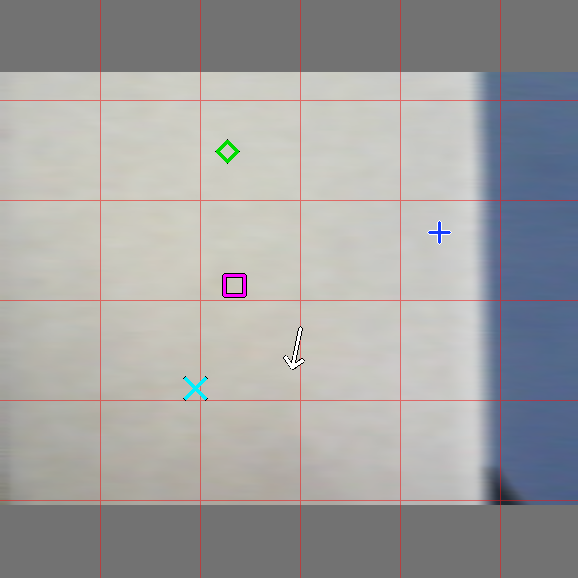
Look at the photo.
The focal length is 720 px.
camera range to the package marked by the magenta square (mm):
83
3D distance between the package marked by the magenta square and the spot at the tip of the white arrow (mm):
12
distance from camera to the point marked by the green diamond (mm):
84
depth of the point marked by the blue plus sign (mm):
86
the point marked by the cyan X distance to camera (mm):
81
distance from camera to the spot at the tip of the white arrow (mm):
82
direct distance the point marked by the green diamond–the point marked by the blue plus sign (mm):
26
